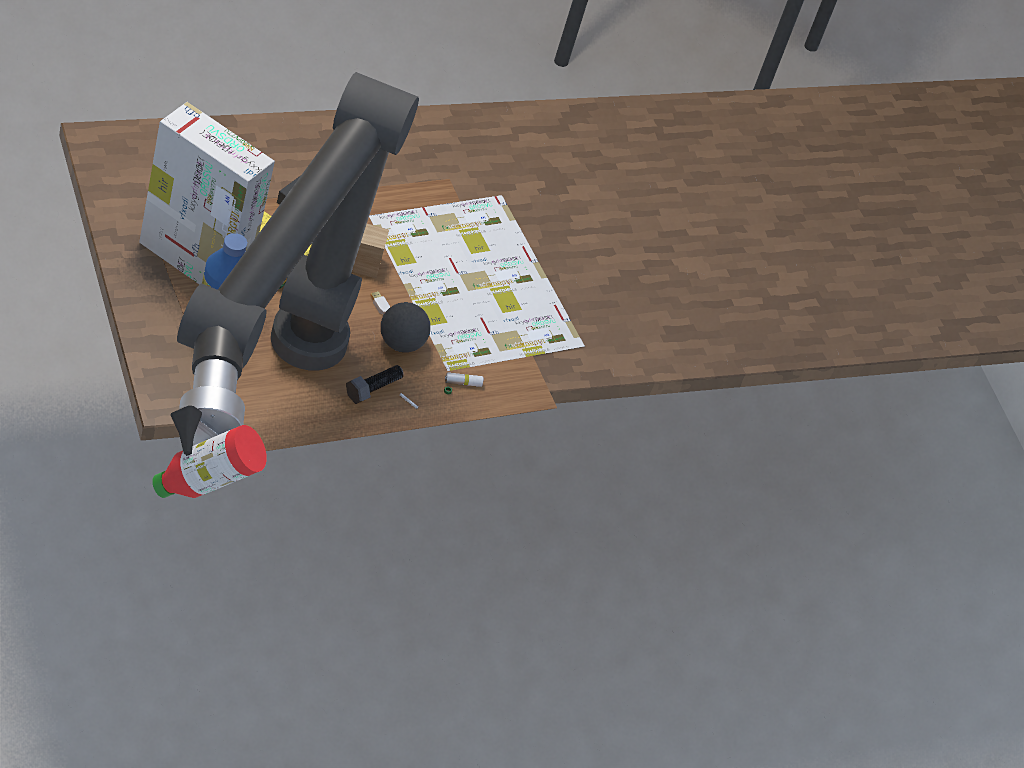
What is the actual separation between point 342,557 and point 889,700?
2.969ft

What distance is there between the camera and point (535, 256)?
3904mm

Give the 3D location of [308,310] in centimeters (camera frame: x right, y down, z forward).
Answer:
(-26.7, -9.6, 359.9)

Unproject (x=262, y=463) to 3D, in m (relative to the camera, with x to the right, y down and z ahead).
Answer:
(-0.293, 0.093, 3.230)

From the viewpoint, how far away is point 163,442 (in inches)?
174.14

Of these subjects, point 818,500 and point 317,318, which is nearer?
point 317,318

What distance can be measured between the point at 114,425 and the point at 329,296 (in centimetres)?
94.5

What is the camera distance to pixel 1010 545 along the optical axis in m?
4.679

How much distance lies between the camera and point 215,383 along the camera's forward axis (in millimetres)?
3298

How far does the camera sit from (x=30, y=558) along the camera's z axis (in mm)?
4216

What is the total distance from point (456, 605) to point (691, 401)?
64.9 cm

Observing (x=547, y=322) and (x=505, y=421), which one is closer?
(x=547, y=322)

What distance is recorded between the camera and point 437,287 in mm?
3822

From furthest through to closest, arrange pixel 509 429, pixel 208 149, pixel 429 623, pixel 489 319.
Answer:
1. pixel 509 429
2. pixel 429 623
3. pixel 489 319
4. pixel 208 149

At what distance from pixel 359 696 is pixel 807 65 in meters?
1.835

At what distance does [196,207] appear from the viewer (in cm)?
363.9

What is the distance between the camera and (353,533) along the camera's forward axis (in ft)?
14.389

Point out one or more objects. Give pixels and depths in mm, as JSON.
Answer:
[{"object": "bottle", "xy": [213, 464], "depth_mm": 3212}]
